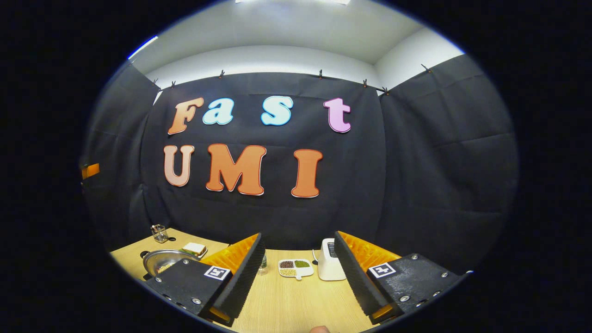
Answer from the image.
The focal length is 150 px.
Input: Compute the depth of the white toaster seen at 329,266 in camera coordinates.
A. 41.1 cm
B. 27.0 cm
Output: A
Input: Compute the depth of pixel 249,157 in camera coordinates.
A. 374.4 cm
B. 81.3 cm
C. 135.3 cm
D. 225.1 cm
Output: B
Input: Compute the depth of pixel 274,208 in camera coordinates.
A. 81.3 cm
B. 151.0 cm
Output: A
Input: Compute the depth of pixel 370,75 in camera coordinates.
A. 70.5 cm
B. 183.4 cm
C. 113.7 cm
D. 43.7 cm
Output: C
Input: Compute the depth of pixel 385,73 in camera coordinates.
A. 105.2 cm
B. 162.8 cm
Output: A
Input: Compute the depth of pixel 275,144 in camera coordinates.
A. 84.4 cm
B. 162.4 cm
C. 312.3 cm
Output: A
